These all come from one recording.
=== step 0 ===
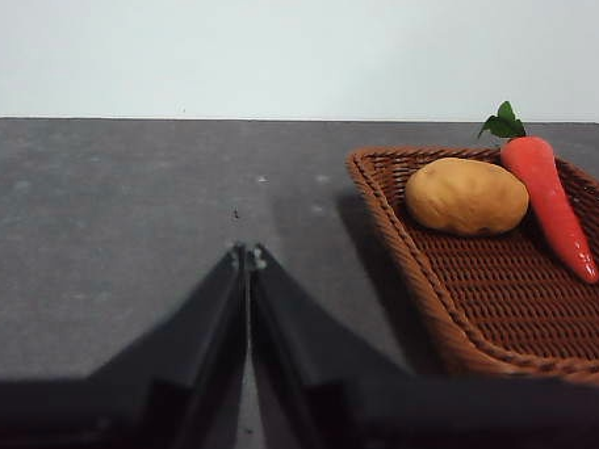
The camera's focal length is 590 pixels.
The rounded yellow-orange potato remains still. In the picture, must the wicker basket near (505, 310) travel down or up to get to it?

up

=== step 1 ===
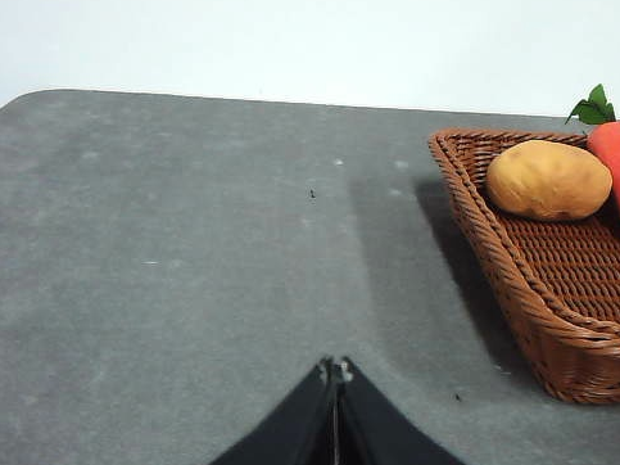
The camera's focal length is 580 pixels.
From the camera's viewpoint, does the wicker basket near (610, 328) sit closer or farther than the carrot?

closer

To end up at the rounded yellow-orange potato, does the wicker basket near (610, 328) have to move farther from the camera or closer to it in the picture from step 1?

farther

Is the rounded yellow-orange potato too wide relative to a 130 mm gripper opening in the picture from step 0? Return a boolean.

False

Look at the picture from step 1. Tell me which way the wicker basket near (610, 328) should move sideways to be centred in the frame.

left

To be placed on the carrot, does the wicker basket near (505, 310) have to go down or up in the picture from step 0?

up

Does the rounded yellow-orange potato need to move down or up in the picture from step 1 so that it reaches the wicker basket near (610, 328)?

down

